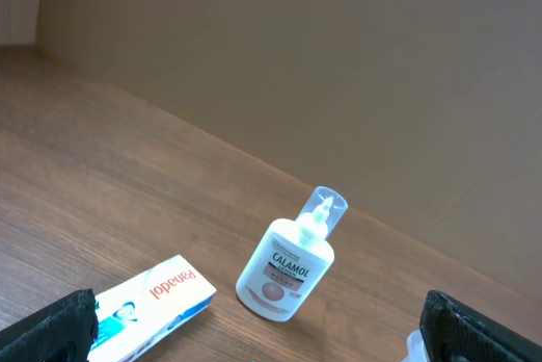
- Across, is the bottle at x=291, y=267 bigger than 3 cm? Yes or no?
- yes
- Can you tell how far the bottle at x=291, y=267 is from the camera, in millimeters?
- 289 mm.
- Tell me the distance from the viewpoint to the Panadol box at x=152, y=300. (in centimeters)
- It's 25.2 cm away.
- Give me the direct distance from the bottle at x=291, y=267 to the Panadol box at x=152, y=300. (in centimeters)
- 11.5 cm
